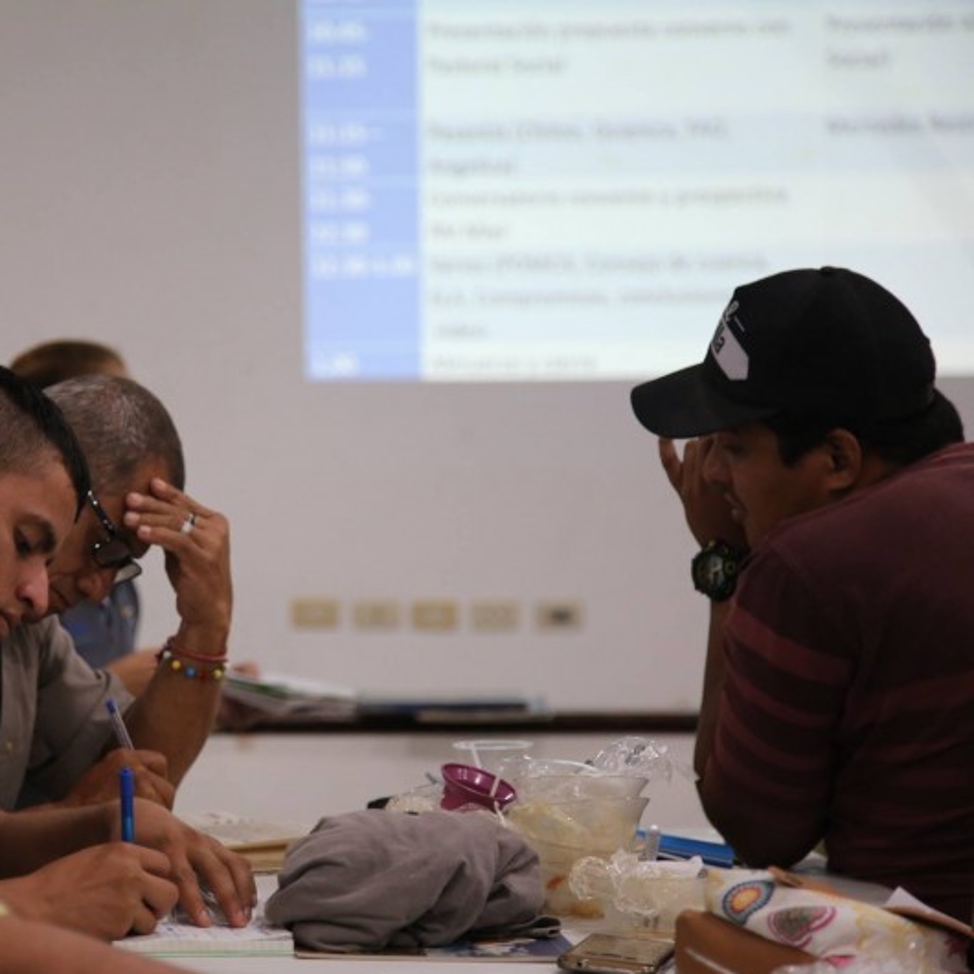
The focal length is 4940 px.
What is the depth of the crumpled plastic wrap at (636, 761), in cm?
449.7
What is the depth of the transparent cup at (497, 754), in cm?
459.0
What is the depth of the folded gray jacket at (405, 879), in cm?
422.5
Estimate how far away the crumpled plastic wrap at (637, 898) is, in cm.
427.3
